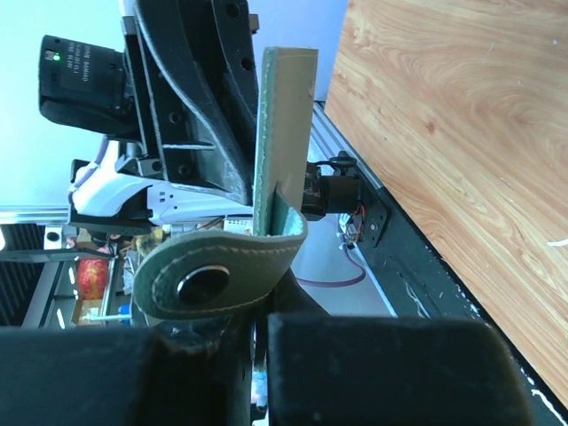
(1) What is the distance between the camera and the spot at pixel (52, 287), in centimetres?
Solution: I'd say 437.0 centimetres.
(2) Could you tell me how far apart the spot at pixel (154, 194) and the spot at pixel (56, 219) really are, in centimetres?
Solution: About 45.3 centimetres, straight-line.
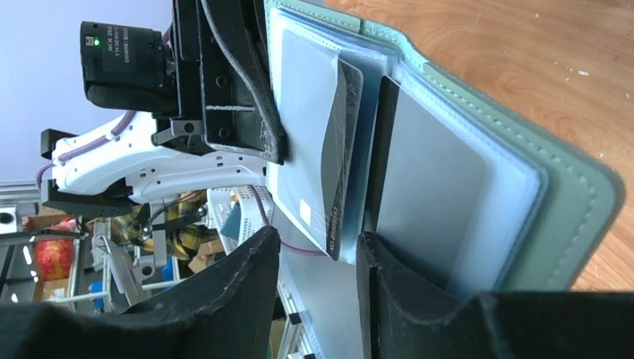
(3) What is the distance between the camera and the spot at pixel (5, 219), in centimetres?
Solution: I'd say 77.6 centimetres.
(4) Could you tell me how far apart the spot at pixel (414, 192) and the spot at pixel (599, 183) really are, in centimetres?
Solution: About 5.1 centimetres, straight-line.
